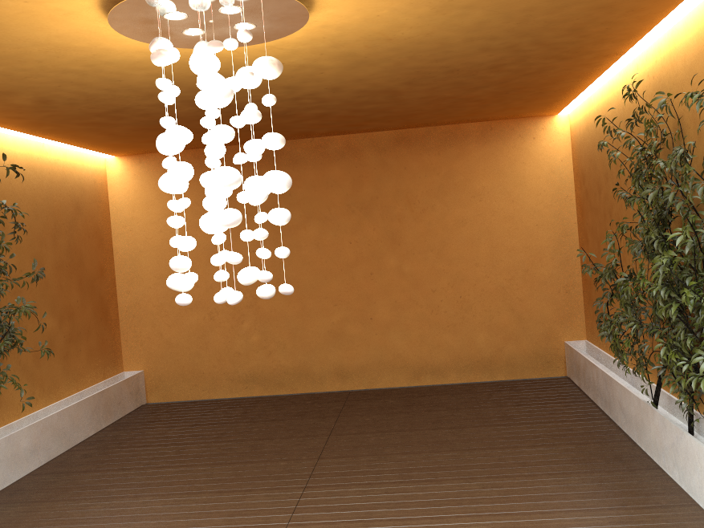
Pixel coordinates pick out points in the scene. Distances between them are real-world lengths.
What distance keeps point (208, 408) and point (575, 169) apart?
4.92 metres

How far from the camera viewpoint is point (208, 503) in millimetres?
5011

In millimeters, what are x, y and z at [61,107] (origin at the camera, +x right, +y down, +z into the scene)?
(-2318, -1246, 5699)

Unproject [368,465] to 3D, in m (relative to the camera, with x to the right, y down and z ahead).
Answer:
(0.12, 1.56, 5.53)

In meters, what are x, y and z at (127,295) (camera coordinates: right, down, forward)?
(-2.71, 0.38, 8.66)

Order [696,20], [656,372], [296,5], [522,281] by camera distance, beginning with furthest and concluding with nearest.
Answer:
[522,281] > [656,372] > [696,20] > [296,5]

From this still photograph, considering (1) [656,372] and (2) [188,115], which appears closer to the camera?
(1) [656,372]

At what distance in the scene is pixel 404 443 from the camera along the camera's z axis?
19.8ft

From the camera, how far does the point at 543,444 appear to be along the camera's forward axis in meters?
5.66

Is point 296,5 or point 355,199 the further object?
point 355,199

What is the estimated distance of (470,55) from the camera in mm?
5034

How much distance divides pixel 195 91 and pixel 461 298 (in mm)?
4110

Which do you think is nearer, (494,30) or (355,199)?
(494,30)

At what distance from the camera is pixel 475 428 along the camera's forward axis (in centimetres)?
629

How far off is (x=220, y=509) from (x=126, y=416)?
3.55 meters

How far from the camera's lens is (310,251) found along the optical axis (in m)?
8.41

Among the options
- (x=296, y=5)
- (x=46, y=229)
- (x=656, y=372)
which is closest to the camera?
(x=296, y=5)

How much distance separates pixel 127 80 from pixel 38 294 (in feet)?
9.51

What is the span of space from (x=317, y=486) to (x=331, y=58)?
3019 mm

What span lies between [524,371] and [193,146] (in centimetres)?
464

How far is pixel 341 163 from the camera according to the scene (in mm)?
8338

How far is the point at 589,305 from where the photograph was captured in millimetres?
7825

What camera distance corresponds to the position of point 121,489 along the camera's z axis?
5.49 meters
